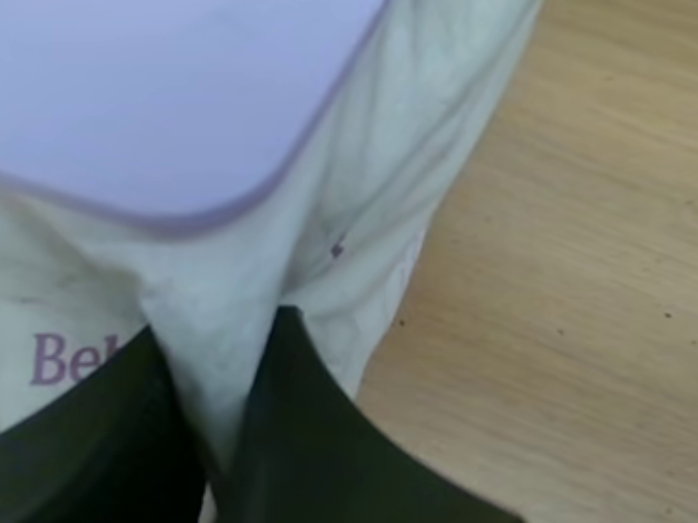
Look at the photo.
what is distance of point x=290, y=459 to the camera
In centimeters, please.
7.3 centimeters from the camera.
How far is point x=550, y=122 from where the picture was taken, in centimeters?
About 20.9 centimeters from the camera.
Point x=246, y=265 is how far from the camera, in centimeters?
10.0 centimeters, roughly.
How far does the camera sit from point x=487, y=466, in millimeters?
172 millimeters.
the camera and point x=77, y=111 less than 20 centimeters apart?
yes
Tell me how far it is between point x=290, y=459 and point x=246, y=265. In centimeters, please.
Just about 3.4 centimeters.
